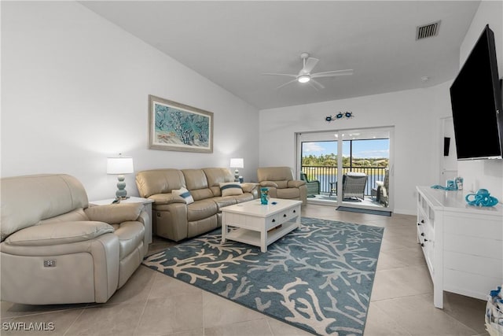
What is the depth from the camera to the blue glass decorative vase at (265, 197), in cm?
325.2
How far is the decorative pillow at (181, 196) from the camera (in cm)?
333.5
